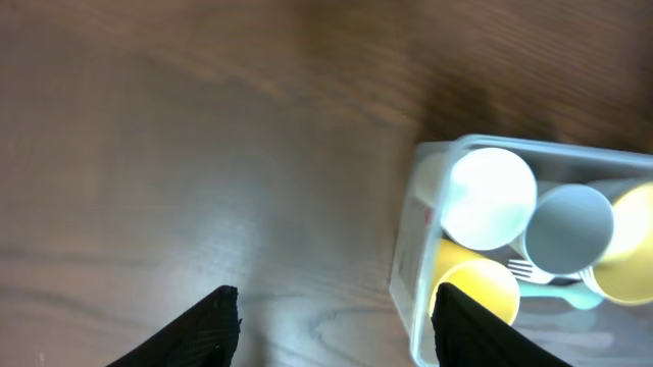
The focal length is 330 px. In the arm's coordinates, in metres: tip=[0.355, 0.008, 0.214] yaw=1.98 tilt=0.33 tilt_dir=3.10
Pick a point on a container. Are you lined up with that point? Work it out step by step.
Container: pixel (408, 255)
Spot straight below the gripper: (293, 181)
Offset right in the image ≈ 0.099 m
Offset up in the image ≈ -0.059 m
Image right, in the arm's axes = (cos(yaw), sin(yaw)) = (cos(1.98), sin(1.98)) = (-0.398, 0.917)
Image up, in the arm's axes = (-sin(yaw), cos(yaw)) = (-0.917, -0.398)
Move = offset right * image right + offset up * image up = 0.099 * (-0.398, 0.917) + (-0.059) * (-0.917, -0.398) = (0.015, 0.114) m
Target = tip + move = (0.355, 0.008) + (0.015, 0.114) = (0.370, 0.122) m
Length of the move = sqrt(0.015^2 + 0.114^2) = 0.115 m
Lined up (within 0.02 m)? 0.115 >= 0.02, so no
